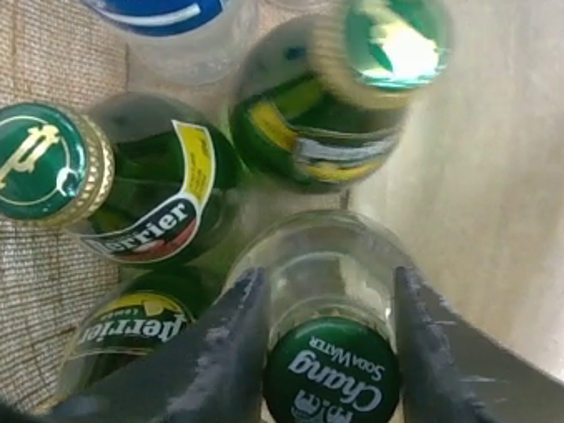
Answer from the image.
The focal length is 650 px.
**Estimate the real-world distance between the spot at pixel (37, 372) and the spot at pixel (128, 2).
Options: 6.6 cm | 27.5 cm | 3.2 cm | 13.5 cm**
13.5 cm

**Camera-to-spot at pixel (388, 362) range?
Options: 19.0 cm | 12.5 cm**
12.5 cm

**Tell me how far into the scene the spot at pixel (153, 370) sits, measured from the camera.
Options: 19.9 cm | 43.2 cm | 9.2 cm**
9.2 cm

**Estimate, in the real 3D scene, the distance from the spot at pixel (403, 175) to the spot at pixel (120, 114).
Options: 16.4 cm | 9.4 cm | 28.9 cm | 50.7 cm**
16.4 cm

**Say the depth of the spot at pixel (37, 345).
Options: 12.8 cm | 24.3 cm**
24.3 cm

